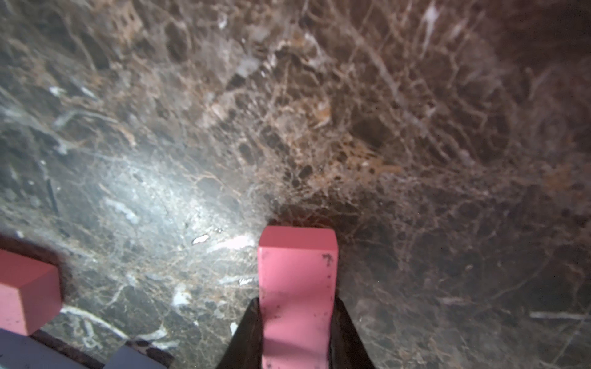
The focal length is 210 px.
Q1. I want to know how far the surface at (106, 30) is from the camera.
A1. around 6.7 cm

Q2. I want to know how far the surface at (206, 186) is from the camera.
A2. around 8.2 cm

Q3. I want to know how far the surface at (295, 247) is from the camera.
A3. around 7.2 cm

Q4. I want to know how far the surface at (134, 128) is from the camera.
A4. around 7.7 cm

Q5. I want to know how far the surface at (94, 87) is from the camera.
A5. around 7.3 cm

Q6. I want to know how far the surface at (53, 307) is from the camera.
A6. around 10.5 cm

